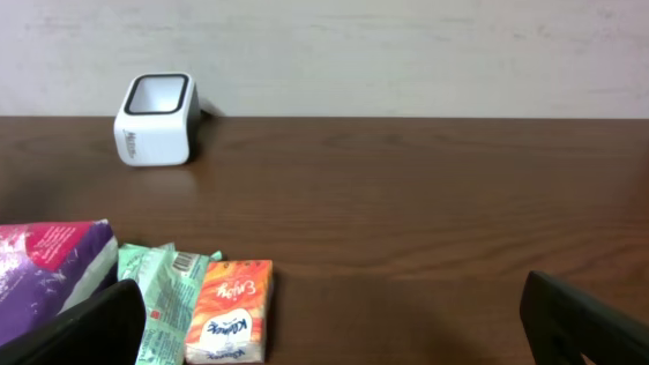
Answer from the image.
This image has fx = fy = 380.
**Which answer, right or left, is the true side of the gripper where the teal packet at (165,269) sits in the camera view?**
Left

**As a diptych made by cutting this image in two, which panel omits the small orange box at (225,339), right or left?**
Right

